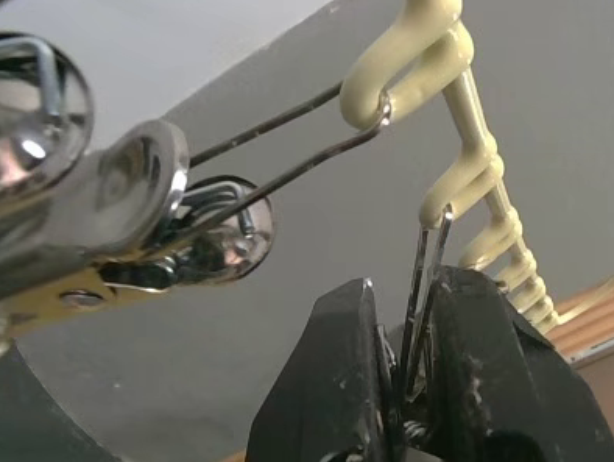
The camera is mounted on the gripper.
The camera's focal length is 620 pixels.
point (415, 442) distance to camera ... 3 in.
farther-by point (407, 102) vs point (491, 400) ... 1 in.
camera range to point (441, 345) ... 3 in.
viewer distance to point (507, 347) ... 3 in.
